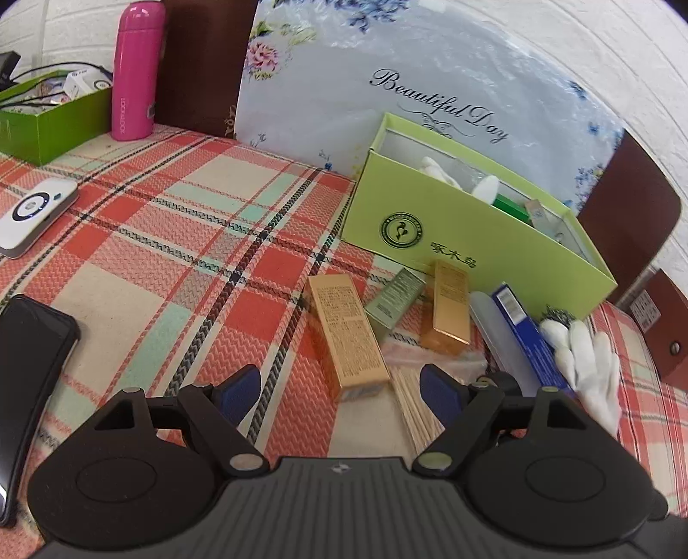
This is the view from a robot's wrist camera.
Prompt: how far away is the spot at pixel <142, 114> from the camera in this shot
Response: approx. 310 millimetres

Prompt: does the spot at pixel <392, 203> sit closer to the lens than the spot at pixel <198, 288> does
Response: no

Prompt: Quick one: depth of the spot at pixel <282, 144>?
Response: approx. 377 millimetres

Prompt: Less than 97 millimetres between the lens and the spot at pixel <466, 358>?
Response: no

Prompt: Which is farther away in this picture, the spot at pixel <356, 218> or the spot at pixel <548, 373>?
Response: the spot at pixel <356, 218>

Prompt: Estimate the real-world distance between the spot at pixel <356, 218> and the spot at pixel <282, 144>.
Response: approx. 196 millimetres

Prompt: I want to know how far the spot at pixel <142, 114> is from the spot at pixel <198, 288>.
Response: approx. 299 millimetres

